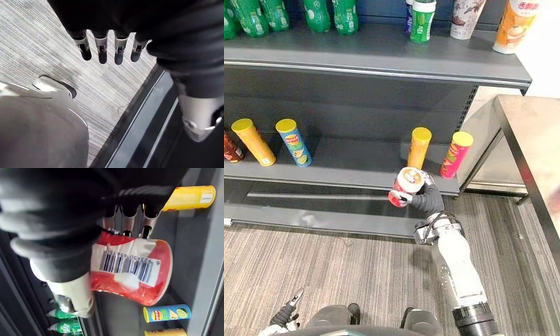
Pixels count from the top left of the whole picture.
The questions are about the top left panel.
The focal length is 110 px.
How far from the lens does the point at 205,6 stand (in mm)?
44

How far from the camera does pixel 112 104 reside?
0.623m

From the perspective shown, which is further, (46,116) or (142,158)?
(142,158)

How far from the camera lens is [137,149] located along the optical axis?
543 mm

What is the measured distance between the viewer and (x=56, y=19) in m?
0.505

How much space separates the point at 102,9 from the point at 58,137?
13.3 centimetres

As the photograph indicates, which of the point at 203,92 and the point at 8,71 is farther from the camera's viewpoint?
the point at 8,71

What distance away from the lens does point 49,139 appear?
4.37 inches

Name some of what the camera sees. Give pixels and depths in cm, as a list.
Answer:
- floor (42, 42): 48.9 cm

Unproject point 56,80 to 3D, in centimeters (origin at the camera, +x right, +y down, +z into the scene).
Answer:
(-28.2, -3.2, 51.6)

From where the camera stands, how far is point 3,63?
17.48 inches

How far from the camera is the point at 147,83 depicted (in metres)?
0.690

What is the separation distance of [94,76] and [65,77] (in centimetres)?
14.5

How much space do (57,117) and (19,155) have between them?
0.222 feet

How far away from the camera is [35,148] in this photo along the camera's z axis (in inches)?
3.70

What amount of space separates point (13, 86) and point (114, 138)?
1.814ft

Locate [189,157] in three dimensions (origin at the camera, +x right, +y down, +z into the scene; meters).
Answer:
(0.384, 0.363, 0.546)

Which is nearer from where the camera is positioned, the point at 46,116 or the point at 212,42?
the point at 212,42
